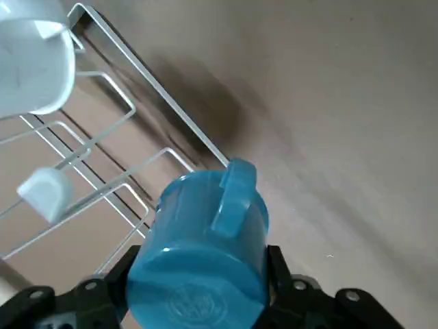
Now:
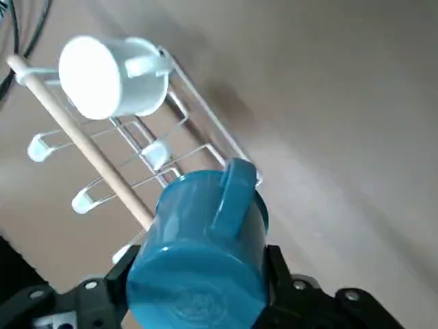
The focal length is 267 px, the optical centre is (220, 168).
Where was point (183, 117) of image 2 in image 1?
[129, 109]
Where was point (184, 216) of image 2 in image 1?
moved
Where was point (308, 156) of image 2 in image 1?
[315, 156]
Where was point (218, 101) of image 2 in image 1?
[179, 82]
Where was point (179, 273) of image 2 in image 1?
moved
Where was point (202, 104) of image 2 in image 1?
[155, 89]
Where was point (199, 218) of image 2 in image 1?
moved
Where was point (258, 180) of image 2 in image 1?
hidden
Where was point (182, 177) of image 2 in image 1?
moved
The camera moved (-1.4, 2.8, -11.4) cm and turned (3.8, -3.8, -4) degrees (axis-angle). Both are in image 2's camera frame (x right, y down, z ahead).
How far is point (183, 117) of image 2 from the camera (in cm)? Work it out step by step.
In image 1: (129, 109)
Lens distortion: small
Corrected for the turn = (129, 109) rotated by (-3.8, 3.8, 4) degrees = (153, 123)
Parallax in x = 153 - 183 = -30 px
Pixels from centre = 153 - 220 = -67 px
Depth = (focal length * move right - pixels from centre * move ahead) / parallax = (267 * (-1.4) - (-67) * (-11.4)) / (-30) = (-373.8 - 763.8) / (-30) = -1137.6 / (-30) = 37.9 cm
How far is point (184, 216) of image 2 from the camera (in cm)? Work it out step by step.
In image 1: it moved, so can't triangulate
Depth by eye ~ 12.3 cm
